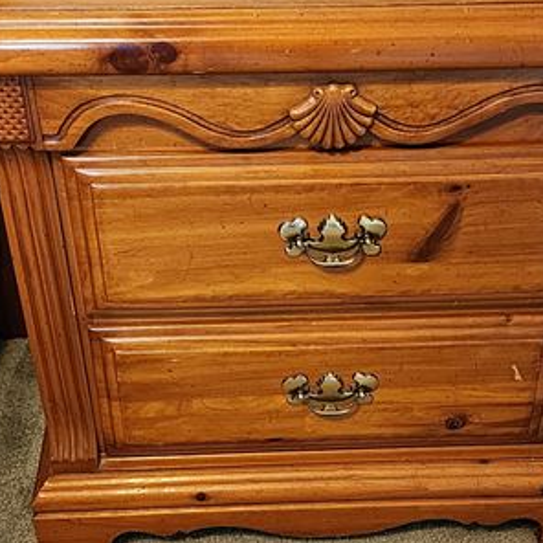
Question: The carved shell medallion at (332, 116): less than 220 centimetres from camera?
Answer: yes

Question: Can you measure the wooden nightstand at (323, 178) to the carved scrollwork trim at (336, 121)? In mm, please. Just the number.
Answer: 65

